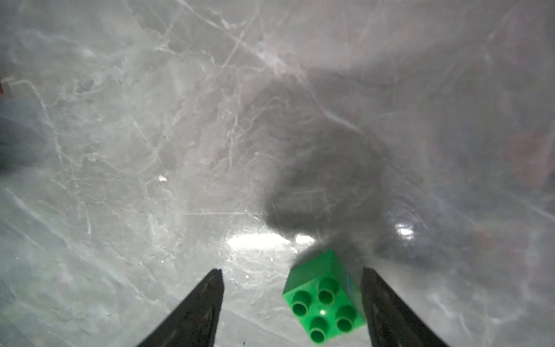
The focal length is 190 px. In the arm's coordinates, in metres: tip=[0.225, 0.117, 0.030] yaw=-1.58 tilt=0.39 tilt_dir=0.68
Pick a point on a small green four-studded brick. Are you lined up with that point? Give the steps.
Small green four-studded brick: pixel (324, 297)
Where the gripper would land: (297, 251)
Error right in the image ~ 0.018 m
Error up in the image ~ -0.008 m
Image right, in the arm's axes = (cos(yaw), sin(yaw)) = (cos(-1.58), sin(-1.58)) = (-0.009, -1.000)
Image up, in the arm's axes = (-sin(yaw), cos(yaw)) = (1.000, -0.009)
Move = error right * image right + error up * image up = 0.018 * (-0.009, -1.000) + (-0.008) * (1.000, -0.009) = (-0.008, -0.018) m
Target = tip + move = (0.225, 0.117) + (-0.008, -0.018) = (0.217, 0.099) m
Length of the move = sqrt((-0.008)**2 + (-0.018)**2) = 0.01970 m
Lined up (within 0.02 m)? 0.01970 < 0.02, so yes
